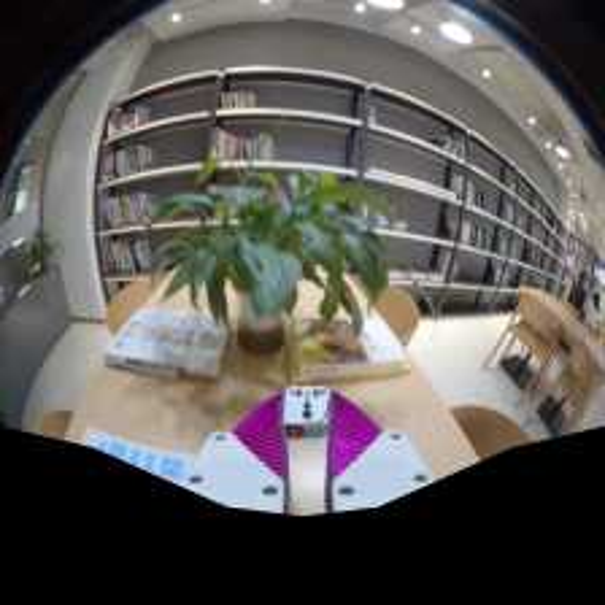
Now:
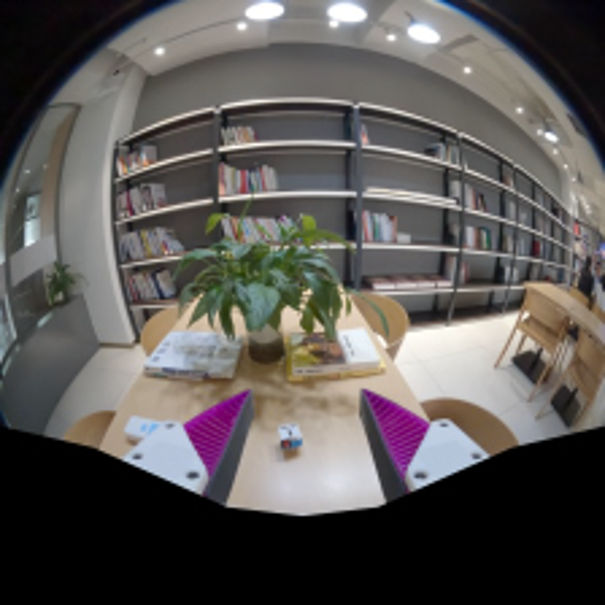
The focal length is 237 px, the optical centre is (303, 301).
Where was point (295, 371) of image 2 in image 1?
[304, 370]
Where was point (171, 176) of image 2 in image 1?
[161, 140]
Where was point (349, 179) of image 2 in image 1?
[350, 158]
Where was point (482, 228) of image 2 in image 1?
[478, 226]
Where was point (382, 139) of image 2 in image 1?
[390, 122]
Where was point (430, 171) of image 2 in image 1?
[433, 162]
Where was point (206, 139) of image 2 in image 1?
[204, 102]
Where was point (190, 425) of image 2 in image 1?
on the gripper
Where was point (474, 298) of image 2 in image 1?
[462, 295]
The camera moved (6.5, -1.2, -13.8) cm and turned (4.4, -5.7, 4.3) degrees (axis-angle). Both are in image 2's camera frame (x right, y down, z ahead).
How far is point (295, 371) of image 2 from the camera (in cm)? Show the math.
Same point in image 1: (304, 370)
Lens distortion: small
With the camera's turn undone = (304, 370) rotated by (-4.4, 5.7, -4.3) degrees = (334, 390)
Disparity in x = 334 - 295 = 39 px
Pixels from centre = 334 - 303 = 31 px
Depth = (focal length · move right - pixels from centre · move ahead) / disparity = (237 · 6.5 - 31 · (-13.8)) / 39 = (1540.5 - (-427.8)) / 39 = 1968.3 / 39 = 50.5 cm
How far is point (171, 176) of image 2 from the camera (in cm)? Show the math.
Same point in image 1: (161, 140)
Lens distortion: too large to triangulate
Depth by eye ≈ 166.4 cm
